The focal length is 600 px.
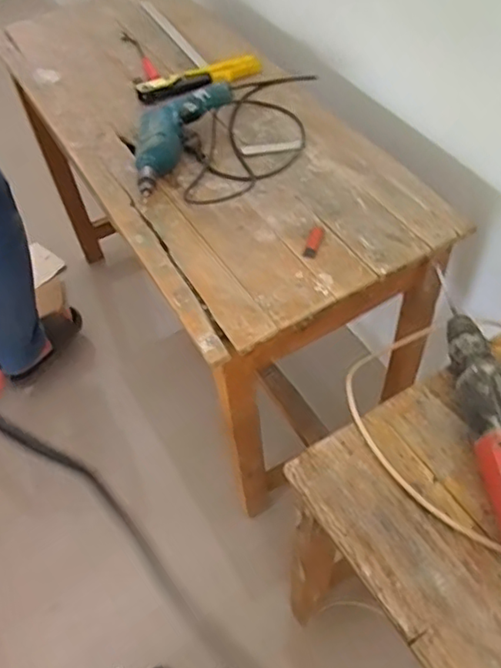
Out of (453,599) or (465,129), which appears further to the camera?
(465,129)

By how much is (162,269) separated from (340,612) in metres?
0.96

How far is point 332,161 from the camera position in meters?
1.04

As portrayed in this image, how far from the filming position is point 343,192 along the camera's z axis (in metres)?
1.00

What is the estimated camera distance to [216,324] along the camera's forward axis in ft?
2.80

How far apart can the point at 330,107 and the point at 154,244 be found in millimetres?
449

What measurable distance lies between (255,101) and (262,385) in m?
0.66

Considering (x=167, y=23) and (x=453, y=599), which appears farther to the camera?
(x=167, y=23)

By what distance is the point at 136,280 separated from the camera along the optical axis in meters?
2.10

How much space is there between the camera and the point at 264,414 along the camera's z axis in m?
1.51

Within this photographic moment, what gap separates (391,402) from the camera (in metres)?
0.78

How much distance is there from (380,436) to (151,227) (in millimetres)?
491

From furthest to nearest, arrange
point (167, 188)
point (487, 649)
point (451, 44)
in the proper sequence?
point (451, 44)
point (167, 188)
point (487, 649)

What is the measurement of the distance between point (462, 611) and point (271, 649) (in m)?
0.90

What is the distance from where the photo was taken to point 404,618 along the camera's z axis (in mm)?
632

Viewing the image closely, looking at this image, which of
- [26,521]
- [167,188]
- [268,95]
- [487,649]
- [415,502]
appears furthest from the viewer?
[26,521]

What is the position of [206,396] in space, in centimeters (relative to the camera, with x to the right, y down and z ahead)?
(-11.7, 16.7, 158.6)

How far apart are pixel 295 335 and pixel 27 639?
96.4 centimetres

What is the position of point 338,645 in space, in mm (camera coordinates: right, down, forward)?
(203, 722, 1376)

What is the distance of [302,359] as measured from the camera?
59.46 inches

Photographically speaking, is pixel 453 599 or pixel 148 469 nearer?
pixel 453 599

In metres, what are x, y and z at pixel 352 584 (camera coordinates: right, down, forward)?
(0.210, 0.520, 1.236)

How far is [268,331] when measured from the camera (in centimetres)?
83.6
